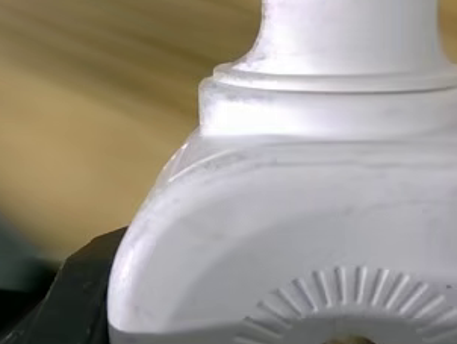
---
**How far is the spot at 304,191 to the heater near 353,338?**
2.1 centimeters

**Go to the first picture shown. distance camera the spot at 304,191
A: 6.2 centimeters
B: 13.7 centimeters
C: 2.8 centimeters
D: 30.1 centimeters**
A: 6.2 centimeters

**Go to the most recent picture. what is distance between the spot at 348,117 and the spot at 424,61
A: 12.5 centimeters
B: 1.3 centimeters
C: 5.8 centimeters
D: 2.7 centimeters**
B: 1.3 centimeters

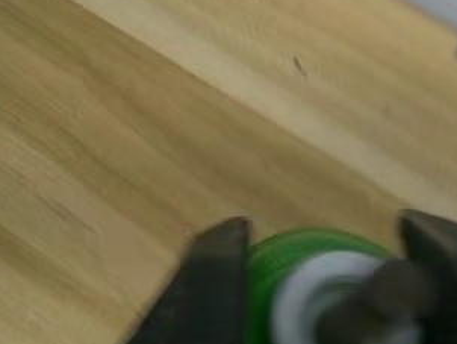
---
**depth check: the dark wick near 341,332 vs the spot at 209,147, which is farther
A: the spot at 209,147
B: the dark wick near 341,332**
A: the spot at 209,147

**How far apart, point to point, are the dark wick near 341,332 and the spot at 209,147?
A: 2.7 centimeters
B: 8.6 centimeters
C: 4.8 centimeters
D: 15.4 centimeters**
B: 8.6 centimeters

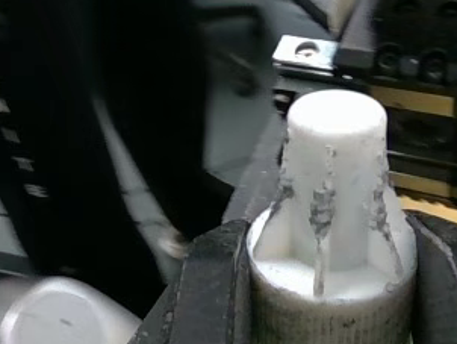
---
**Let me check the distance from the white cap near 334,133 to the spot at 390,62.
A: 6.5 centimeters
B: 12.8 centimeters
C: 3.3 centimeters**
A: 6.5 centimeters

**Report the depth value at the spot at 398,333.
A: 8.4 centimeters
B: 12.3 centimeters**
A: 8.4 centimeters

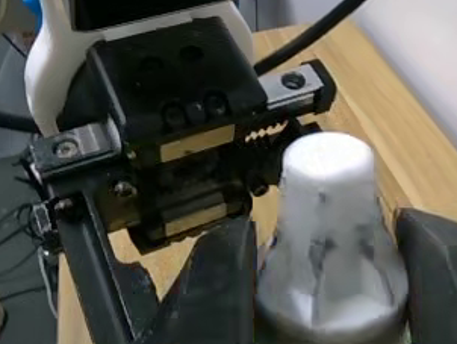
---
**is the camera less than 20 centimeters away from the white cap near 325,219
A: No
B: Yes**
B: Yes

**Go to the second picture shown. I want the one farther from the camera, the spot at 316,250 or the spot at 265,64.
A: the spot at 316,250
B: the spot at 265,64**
B: the spot at 265,64

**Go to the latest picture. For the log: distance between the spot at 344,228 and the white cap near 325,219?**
0.3 centimeters

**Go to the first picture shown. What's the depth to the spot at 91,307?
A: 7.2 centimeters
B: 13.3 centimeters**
A: 7.2 centimeters

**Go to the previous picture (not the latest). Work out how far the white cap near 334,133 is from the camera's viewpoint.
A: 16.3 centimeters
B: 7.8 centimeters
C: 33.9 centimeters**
B: 7.8 centimeters

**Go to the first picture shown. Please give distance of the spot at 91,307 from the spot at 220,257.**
1.9 centimeters

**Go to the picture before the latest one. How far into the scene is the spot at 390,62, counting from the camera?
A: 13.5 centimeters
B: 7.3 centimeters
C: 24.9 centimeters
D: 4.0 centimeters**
A: 13.5 centimeters

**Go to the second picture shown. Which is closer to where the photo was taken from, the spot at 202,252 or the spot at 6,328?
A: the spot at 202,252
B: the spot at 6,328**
A: the spot at 202,252

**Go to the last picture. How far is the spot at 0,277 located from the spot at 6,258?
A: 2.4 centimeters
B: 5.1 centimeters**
B: 5.1 centimeters

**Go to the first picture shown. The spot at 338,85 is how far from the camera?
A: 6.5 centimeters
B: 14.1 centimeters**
A: 6.5 centimeters

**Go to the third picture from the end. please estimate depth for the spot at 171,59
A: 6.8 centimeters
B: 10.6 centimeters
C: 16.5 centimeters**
C: 16.5 centimeters

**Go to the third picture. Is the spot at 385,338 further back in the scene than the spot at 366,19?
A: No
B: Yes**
A: No

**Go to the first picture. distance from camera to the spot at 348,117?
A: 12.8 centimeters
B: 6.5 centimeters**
B: 6.5 centimeters

